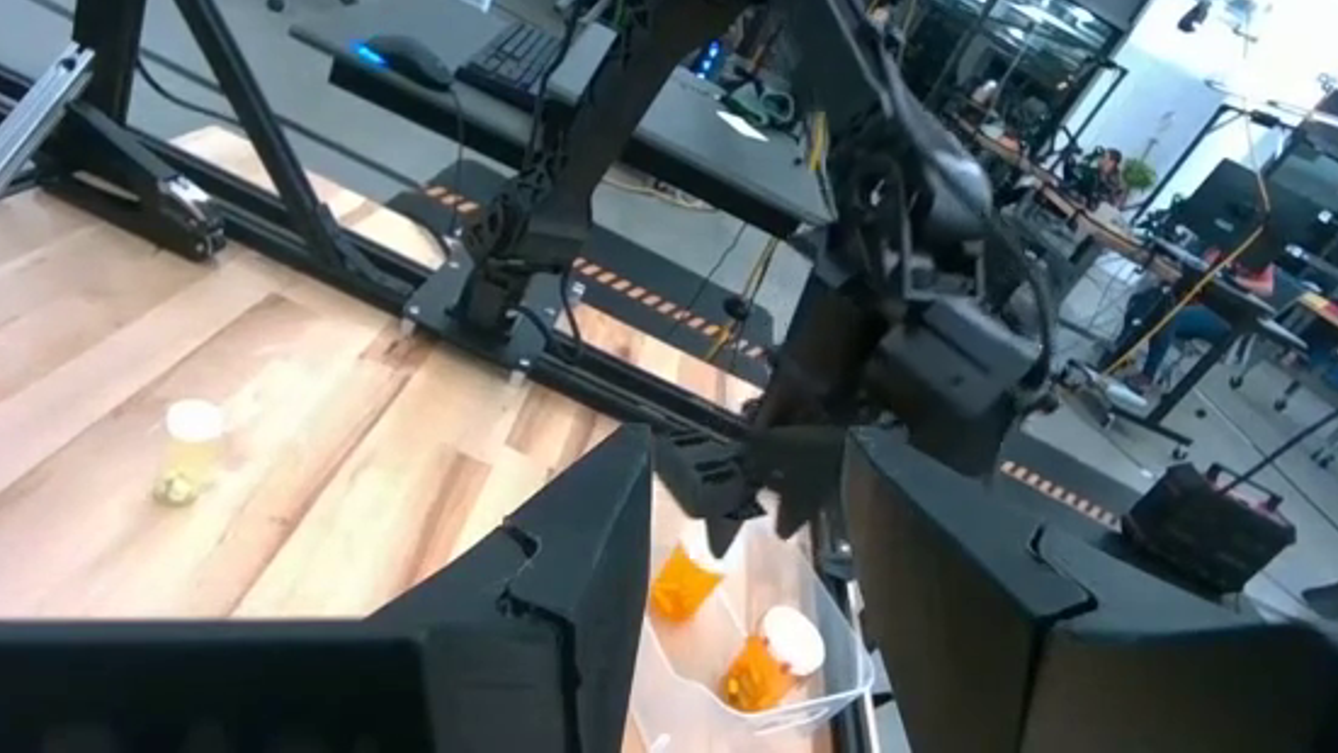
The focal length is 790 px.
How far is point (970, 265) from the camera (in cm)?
40.0
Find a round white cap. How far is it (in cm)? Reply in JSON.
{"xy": [795, 642], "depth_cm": 50.8}
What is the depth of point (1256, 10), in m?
5.099
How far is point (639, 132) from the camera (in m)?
1.125
